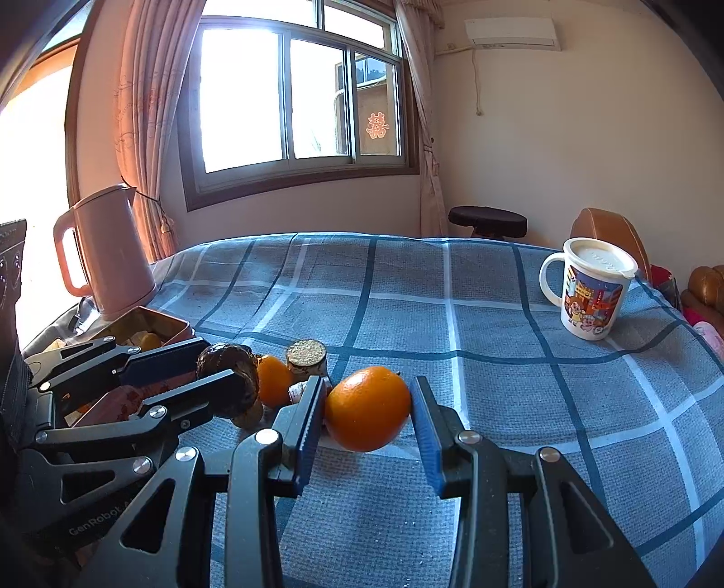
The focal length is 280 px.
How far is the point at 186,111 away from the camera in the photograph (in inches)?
30.02

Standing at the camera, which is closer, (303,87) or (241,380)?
(241,380)

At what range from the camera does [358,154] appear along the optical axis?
1668 millimetres

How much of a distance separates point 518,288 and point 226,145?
138.4cm

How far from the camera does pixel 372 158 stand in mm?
1781

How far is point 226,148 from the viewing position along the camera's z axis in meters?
1.06

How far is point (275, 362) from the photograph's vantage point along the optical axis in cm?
19.9

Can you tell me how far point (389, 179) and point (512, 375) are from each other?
1.97 m

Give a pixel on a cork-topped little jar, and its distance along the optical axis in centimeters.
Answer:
[307,358], 21.4 centimeters

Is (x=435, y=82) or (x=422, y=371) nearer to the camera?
(x=422, y=371)

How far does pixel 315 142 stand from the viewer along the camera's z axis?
145.5 cm

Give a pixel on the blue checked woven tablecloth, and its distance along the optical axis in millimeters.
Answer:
(452, 317), 300 millimeters

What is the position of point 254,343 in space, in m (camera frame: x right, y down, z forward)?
(-0.113, 0.033, 0.268)

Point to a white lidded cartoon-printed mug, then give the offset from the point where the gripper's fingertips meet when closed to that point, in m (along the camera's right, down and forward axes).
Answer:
[590, 290], offset (0.232, -0.059, 0.088)

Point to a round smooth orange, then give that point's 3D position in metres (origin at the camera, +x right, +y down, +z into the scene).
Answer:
(367, 410), at (0.001, 0.038, 0.103)

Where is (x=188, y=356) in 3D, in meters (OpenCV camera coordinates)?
(-0.097, 0.025, 0.130)

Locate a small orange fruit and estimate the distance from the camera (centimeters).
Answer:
[273, 380], 19.2 centimeters

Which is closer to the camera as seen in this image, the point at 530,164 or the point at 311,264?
the point at 311,264

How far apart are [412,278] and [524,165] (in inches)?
84.85

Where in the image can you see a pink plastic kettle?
[106,253]

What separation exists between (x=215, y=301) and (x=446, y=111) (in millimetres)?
2528

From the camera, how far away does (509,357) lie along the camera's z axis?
9.37 inches

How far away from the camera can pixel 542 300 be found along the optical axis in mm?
308
